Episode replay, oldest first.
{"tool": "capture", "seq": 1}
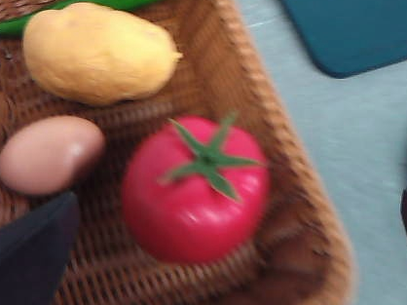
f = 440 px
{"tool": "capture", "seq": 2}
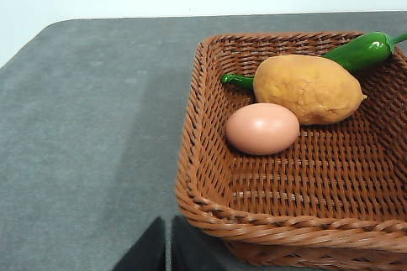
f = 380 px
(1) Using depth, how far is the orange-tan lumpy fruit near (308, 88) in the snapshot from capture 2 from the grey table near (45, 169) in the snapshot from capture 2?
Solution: 0.237 m
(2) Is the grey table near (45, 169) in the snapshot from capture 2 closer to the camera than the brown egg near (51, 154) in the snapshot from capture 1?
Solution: no
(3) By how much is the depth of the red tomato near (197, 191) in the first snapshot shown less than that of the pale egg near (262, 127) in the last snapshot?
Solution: 0.079 m
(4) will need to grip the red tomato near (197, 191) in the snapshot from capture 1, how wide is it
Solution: 0.077 m
